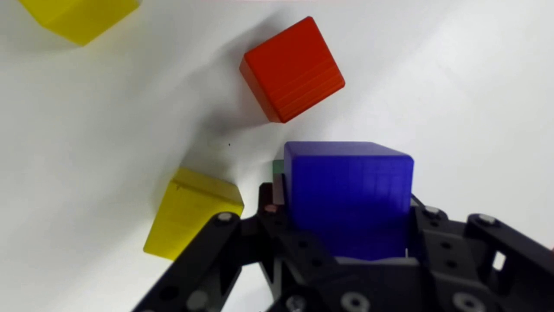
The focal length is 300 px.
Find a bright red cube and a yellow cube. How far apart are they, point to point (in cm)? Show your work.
Bright red cube: at (291, 72), depth ~ 18.4 cm
Yellow cube: at (190, 217), depth ~ 18.4 cm
Offset across the image ~ 11.0 cm
Depth offset = 18.4 - 18.4 = 0.0 cm
Straight-line distance = sqrt(offset across the image**2 + depth offset**2) = sqrt(11.0**2 + 0.0**2) = 11.0 cm
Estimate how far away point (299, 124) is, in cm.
24.1
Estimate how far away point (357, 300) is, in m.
0.07
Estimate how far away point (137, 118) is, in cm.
21.7
